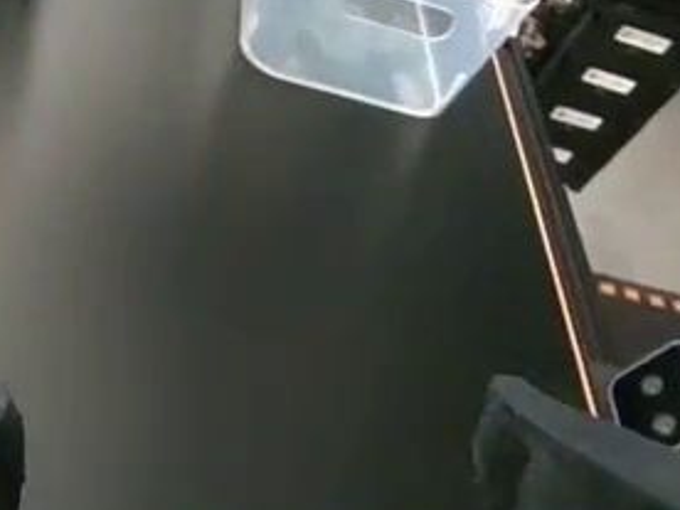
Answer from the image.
- If you measured straight from the spot at x=388, y=417 to the spot at x=72, y=321 with a ruler, what would you get? Answer in cm. Leave out the unit.
= 13.0
- What margin of depth does the spot at x=417, y=183 have over the spot at x=390, y=346? Answer in cm. Leave out the unit.
= 8.0
- What is the Euclidean distance between the spot at x=62, y=476 and the spot at x=417, y=183? Answer in cm. Leave out the unit.
= 24.7
- the spot at x=72, y=321 vs the spot at x=198, y=153, which is further away
= spot at x=198, y=153
- At what distance from the camera does the spot at x=388, y=417 appear? Answer in cm. Leave out the unit.
= 32.5
- distance camera the spot at x=466, y=338
Answer in cm. Leave out the unit.
= 37.3
- Quick one: depth of the spot at x=62, y=476? Answer in cm. Leave out the unit.
= 24.9
- What is the true 3D distance from the spot at x=466, y=338 to the spot at x=198, y=153? Answer in cm. Leave out the unit.
= 14.9
